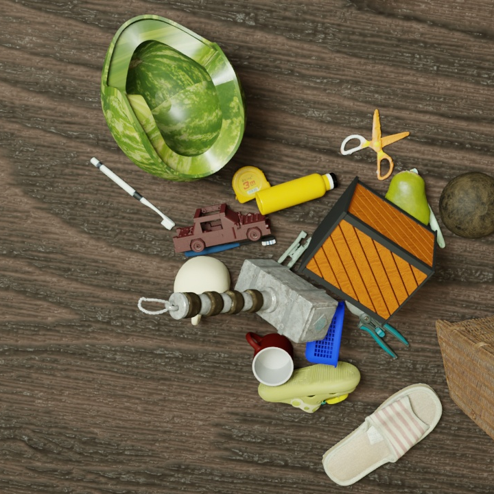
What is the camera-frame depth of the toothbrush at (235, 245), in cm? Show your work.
Edges: (183, 255), (276, 240)
Real size parallel to the image plane ≈ 17.2 cm
Size in the image = √((276 - 183)² + (255 - 240)²) = 94 px
Focal length ≈ 630 px
Distance from the camera = focal length × real size / size in the image = 630 × 17.2 / 94 = 115.3 cm
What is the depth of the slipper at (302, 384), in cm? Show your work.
Edges: (267, 401), (356, 367)
Real size parallel to the image plane ≈ 17.6 cm
Size in the image = √((356 - 267)² + (401 - 367)²) = 95 px
Distance from the camera = focal length × real size / size in the image = 630 × 17.6 / 95 = 116.7 cm
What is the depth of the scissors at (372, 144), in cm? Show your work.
Edges: (343, 139), (392, 172)
Real size parallel to the image plane ≈ 10.4 cm
Size in the image = √((392 - 343)² + (172 - 139)²) = 59 px
Distance from the camera = focal length × real size / size in the image = 630 × 10.4 / 59 = 111.1 cm
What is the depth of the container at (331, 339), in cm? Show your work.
Edges: (341, 301), (332, 365)
Real size parallel to the image plane ≈ 11.8 cm
Size in the image = √((341 - 332)² + (365 - 301)²) = 65 px
Distance from the camera = focal length × real size / size in the image = 630 × 11.8 / 65 = 114.4 cm
